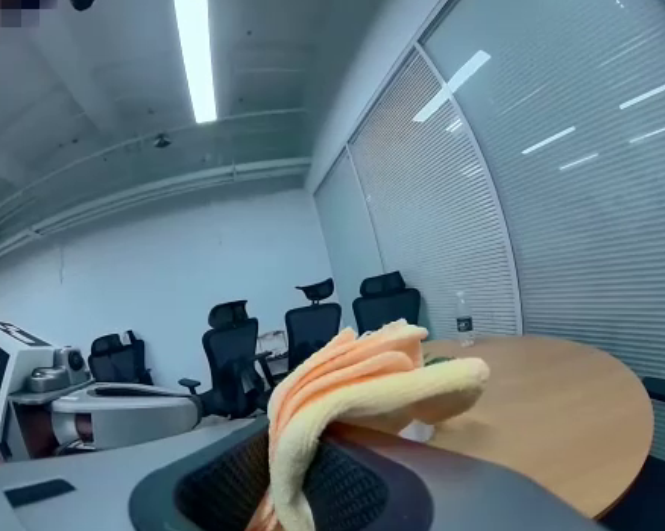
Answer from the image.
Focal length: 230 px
The camera sees pixel [267, 153] at a depth of 324 centimeters.
The distance from pixel [316, 251] to pixel [298, 260] is 29 centimeters.
Pixel [494, 326] is at a depth of 118 centimeters.
Between pixel [368, 213] and pixel [316, 251], the object deeper in the scene is pixel [316, 251].
The image puts pixel [272, 261] at a depth of 304 centimeters.
Pixel [305, 163] is at a depth of 304 centimeters.
The real-world distance between pixel [267, 153] and pixel [272, 261] is approximately 164 centimeters.
